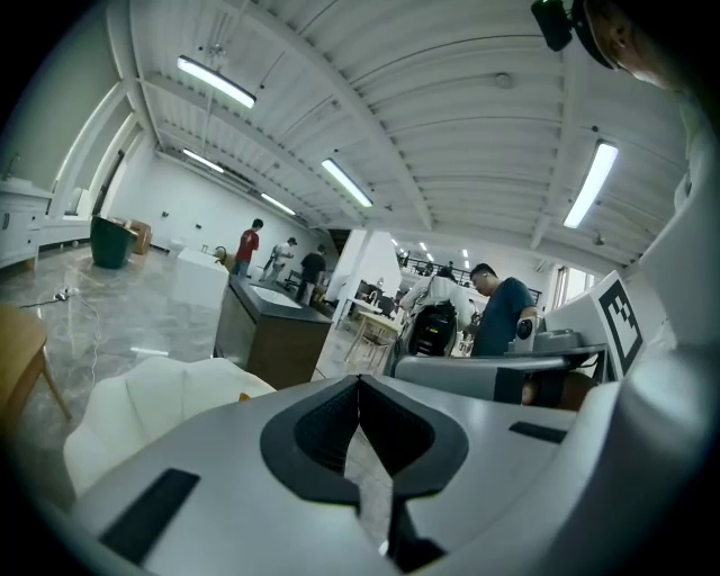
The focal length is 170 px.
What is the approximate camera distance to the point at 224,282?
211.8 centimetres

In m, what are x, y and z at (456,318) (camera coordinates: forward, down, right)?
(1.027, 0.199, 0.645)

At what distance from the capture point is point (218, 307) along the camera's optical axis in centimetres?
211.8

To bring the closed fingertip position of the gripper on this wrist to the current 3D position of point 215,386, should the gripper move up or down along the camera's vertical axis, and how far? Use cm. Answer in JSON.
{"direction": "down", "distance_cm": 29.6}

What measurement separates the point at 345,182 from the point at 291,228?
330.2 centimetres

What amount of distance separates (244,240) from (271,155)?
6.130ft

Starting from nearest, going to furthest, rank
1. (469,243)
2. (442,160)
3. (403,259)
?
1. (442,160)
2. (469,243)
3. (403,259)

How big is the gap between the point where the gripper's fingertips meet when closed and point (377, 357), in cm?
303.2

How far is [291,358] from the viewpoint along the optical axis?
89.3 cm

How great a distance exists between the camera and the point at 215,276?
6.519 feet

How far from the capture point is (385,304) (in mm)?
3711

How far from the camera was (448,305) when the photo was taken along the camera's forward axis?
1.036m

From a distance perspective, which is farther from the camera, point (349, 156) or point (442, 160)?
point (349, 156)

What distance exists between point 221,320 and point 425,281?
165.8 cm

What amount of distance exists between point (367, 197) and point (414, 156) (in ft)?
3.754

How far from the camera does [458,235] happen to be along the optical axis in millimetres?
2912

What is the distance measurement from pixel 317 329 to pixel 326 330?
2.95 inches

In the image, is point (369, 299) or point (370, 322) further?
point (369, 299)

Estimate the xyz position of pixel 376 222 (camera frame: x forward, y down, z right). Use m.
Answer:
(4.129, -1.695, 0.447)

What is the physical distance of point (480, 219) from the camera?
250.4cm

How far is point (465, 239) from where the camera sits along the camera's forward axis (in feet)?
9.226

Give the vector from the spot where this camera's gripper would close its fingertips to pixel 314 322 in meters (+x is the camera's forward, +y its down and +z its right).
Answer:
(0.841, 0.139, -0.262)

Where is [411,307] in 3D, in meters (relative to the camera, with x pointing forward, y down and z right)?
(1.311, 0.149, 0.417)

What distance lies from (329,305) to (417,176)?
146.01 inches

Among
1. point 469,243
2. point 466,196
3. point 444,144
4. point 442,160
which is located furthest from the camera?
point 469,243

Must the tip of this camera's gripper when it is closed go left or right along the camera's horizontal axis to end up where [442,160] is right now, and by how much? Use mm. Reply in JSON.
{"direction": "right", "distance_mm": 1066}

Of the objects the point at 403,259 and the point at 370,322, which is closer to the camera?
the point at 370,322
